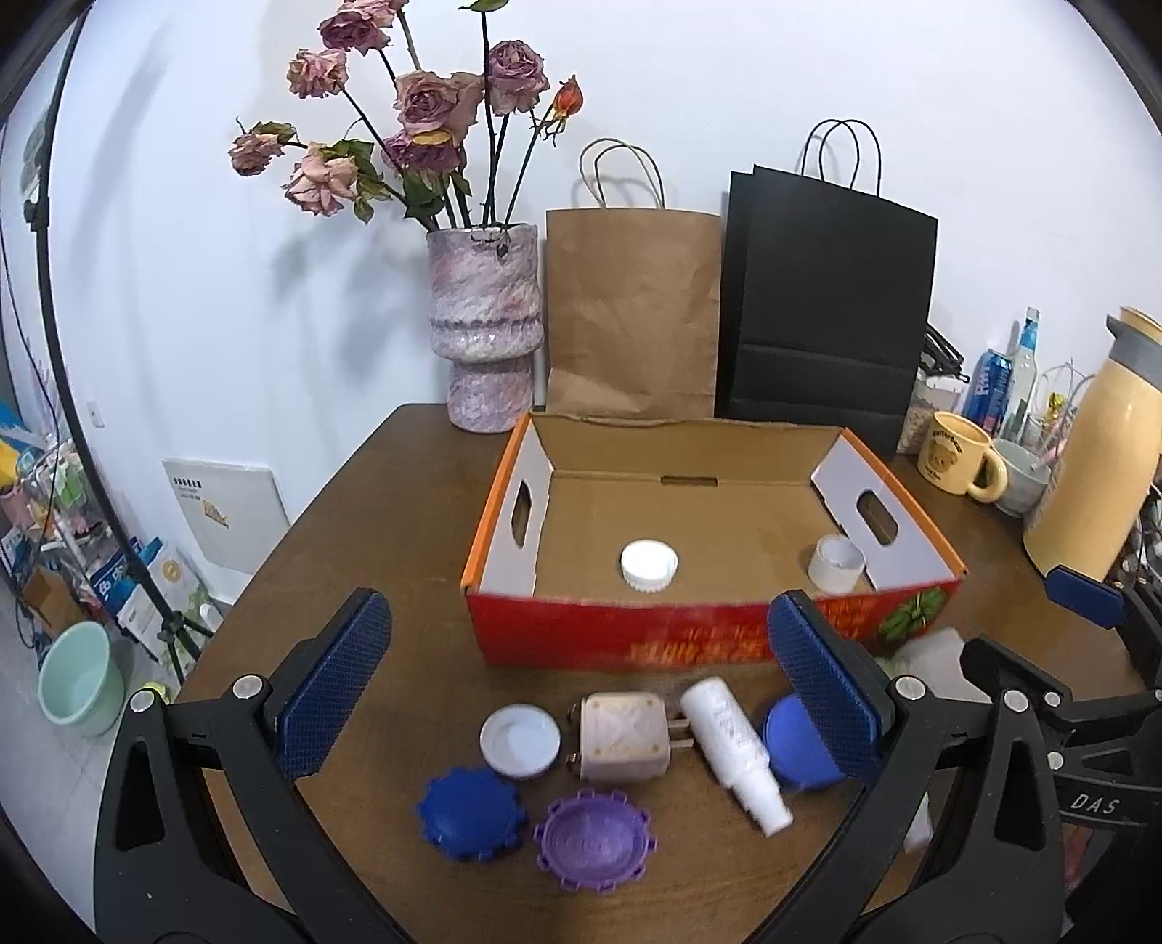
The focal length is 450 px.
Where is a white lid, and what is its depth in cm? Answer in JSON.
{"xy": [647, 562], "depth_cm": 31.5}
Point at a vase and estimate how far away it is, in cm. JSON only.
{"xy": [486, 293], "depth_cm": 42.8}
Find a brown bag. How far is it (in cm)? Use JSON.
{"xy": [631, 279], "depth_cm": 47.2}
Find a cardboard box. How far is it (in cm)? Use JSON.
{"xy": [744, 499], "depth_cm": 41.2}
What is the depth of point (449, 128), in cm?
28.8
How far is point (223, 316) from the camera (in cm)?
56.6
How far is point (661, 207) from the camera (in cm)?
46.9
